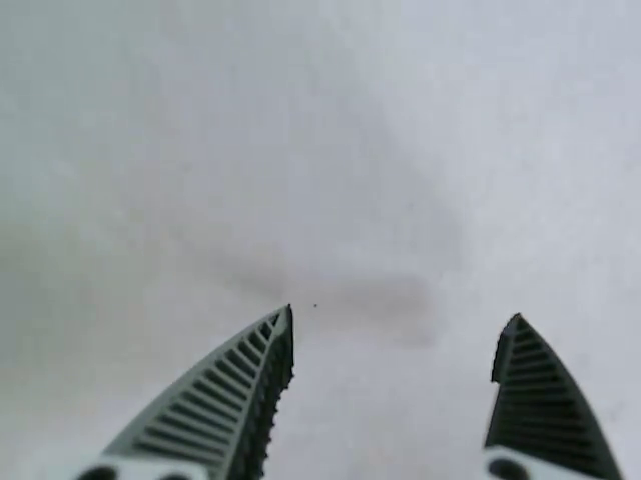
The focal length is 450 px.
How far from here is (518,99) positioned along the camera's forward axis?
130 millimetres

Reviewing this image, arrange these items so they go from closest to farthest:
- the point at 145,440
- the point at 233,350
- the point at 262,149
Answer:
the point at 145,440 < the point at 233,350 < the point at 262,149

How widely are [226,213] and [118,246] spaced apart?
3.1cm

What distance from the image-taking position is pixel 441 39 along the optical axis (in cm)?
12.5

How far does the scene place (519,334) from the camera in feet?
0.36

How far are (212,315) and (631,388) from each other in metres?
0.14

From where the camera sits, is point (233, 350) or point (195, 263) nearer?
point (233, 350)

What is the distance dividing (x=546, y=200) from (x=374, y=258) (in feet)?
0.18

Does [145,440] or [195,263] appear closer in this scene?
[145,440]

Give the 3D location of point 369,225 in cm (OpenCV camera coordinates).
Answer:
(1.4, -0.5, 13.0)

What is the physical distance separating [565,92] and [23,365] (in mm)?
172

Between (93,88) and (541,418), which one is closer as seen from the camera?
(541,418)

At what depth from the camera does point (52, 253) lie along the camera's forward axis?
0.12m

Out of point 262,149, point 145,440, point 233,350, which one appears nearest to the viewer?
point 145,440

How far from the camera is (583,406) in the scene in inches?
3.45

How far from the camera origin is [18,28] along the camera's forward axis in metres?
0.11

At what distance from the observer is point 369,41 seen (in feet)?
0.40

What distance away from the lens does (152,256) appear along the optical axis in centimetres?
12.5

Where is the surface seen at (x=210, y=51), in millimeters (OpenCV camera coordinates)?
(-29, -50, 119)

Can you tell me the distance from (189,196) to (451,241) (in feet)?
0.25

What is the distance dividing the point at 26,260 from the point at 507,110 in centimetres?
14.0

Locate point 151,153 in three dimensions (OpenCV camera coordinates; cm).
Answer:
(-4.5, -2.4, 12.1)

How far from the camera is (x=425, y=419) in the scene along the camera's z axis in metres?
0.14
